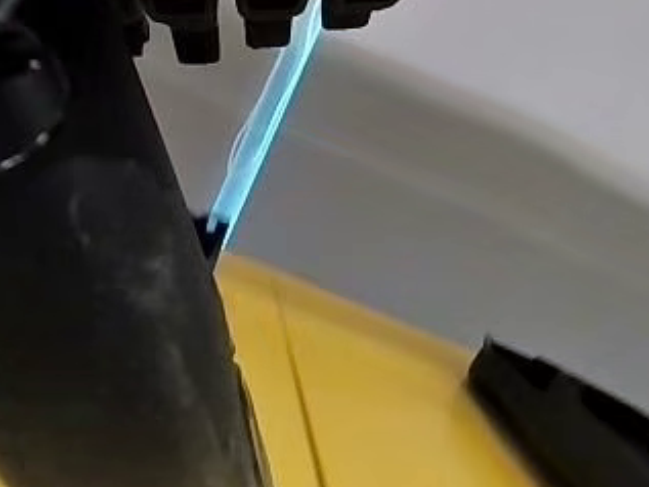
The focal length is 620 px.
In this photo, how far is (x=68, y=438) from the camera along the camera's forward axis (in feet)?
0.220

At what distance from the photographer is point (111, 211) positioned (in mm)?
56

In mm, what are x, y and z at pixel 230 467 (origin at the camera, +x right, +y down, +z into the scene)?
(-13, 30, 83)

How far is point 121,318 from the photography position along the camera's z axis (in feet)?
0.198

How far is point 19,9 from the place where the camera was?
4.6 cm

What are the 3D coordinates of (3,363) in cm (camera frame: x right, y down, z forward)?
(-3.3, 1.2, 5.9)

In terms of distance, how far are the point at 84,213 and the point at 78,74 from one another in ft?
0.041

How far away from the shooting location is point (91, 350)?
0.200 ft

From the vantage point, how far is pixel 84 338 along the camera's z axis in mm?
60

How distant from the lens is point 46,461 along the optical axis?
0.069 meters

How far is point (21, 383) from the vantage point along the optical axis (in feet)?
0.201

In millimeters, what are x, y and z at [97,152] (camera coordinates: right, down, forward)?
(-21, -8, 53)

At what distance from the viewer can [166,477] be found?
0.076m
